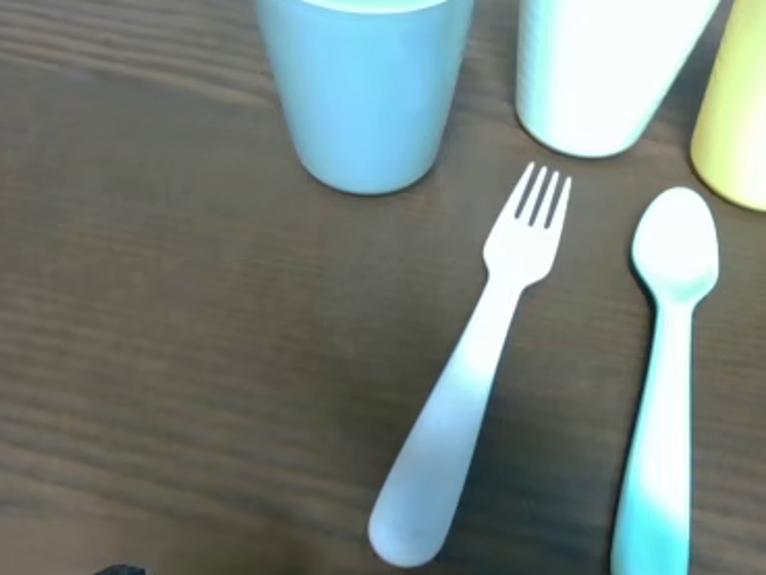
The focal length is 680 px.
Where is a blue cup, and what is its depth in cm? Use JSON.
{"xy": [366, 46], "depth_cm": 19.7}
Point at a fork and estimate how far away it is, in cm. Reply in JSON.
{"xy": [412, 513], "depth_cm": 19.4}
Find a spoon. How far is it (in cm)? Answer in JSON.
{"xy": [675, 250], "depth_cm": 25.3}
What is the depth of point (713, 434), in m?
0.223
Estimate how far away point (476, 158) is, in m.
0.280
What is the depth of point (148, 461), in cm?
19.8
